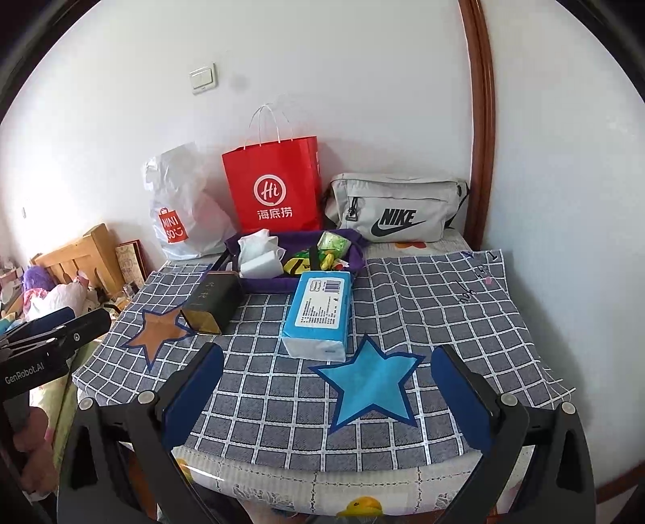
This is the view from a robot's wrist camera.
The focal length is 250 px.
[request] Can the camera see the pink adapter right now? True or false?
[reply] false
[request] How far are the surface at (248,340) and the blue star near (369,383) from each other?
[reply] 21.8 cm
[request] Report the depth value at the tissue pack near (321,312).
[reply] 37.1 cm
